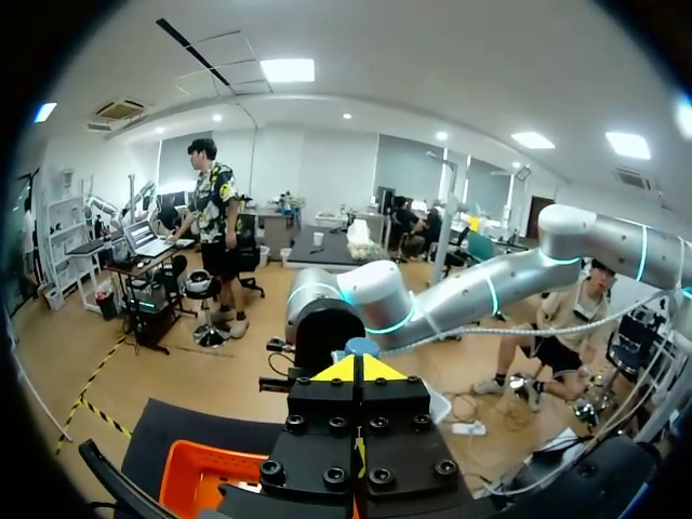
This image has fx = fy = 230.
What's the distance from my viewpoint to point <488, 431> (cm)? Roughly 99.7 centimetres.
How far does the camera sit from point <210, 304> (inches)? Roughly 80.5 inches.
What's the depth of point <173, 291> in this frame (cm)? Roughly 185.2 centimetres.
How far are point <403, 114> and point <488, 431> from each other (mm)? Roughly 3944 millimetres.
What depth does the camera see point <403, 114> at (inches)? Roughly 114.9 inches.
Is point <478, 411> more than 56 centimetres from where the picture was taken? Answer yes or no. Yes.
